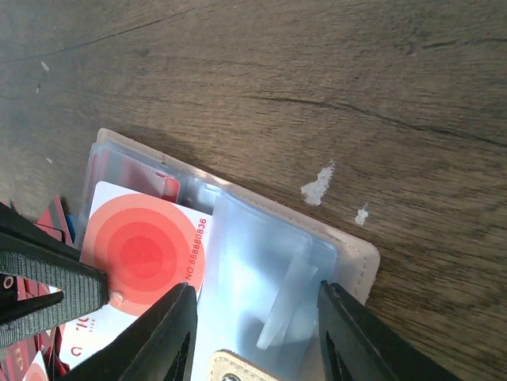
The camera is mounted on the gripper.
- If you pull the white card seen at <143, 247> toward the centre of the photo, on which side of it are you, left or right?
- Right.
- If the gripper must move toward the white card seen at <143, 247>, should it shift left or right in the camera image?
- Left.
